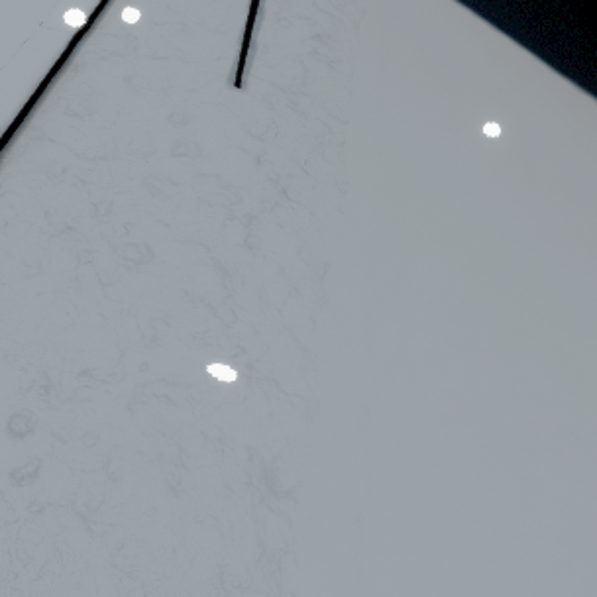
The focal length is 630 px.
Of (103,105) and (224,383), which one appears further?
(103,105)

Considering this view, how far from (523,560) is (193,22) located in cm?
497

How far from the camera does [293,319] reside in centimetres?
416

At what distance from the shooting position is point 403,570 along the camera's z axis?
355 cm

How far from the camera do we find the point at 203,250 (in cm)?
421

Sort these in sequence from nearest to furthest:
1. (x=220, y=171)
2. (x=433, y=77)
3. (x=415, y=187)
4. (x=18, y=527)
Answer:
(x=18, y=527), (x=220, y=171), (x=415, y=187), (x=433, y=77)

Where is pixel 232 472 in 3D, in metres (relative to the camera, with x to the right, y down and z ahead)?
(-0.37, 0.87, 3.46)

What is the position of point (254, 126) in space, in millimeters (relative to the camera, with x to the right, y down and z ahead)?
(-368, -1428, 5069)

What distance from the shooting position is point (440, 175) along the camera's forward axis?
214 inches

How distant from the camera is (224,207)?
448 centimetres

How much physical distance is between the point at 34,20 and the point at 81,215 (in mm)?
2323

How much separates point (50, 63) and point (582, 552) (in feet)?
15.6

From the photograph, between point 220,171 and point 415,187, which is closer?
point 220,171

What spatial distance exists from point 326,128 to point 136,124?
5.39 feet

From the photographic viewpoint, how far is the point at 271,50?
19.1ft

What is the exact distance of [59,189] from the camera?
4193 millimetres

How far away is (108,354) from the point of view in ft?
11.8

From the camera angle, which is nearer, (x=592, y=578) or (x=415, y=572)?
(x=415, y=572)

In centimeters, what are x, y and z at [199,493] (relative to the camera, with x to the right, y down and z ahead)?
(-53, 95, 333)

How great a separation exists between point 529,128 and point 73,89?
4.15m

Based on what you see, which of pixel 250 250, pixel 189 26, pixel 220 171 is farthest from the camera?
pixel 189 26

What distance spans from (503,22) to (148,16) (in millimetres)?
4133

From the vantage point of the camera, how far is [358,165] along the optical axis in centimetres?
527
